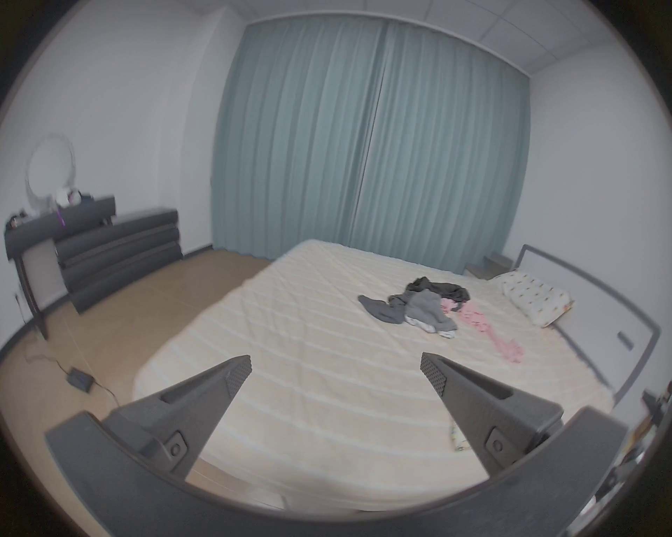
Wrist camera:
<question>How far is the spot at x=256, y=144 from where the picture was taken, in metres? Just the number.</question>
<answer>1.523</answer>
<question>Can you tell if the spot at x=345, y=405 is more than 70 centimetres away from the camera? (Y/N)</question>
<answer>N</answer>
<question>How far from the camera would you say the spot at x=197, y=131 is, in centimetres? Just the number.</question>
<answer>125.6</answer>
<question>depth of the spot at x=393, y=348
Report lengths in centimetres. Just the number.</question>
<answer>54.2</answer>
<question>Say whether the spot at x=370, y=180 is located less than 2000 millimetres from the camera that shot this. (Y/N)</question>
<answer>Y</answer>
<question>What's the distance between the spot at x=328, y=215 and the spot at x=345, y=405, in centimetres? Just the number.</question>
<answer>159.7</answer>
